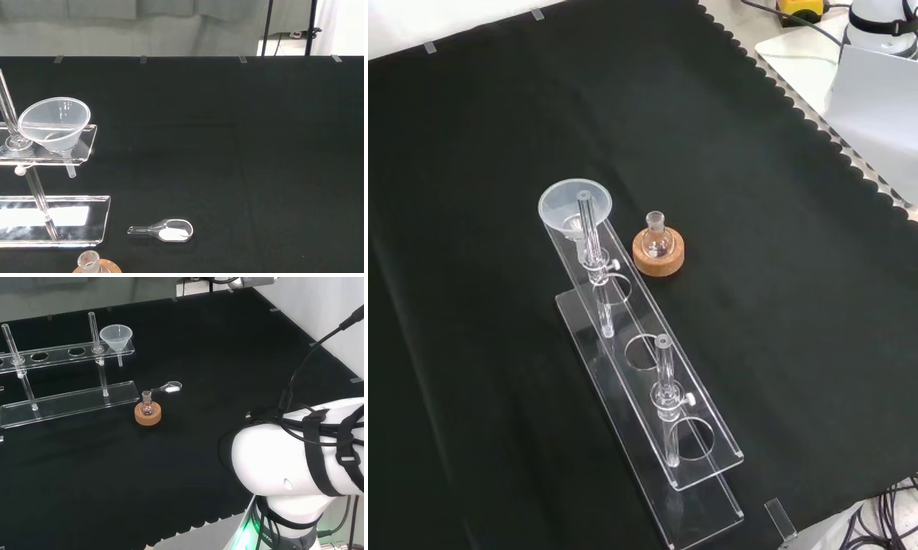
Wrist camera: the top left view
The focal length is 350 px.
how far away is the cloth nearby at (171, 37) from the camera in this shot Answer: 136.7 centimetres.
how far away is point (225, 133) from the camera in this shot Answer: 77.6 centimetres.
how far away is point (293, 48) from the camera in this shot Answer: 217.6 centimetres.
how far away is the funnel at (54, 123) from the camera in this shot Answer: 48.9 centimetres.
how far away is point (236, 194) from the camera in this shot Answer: 64.2 centimetres.
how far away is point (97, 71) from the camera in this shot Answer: 97.3 centimetres.
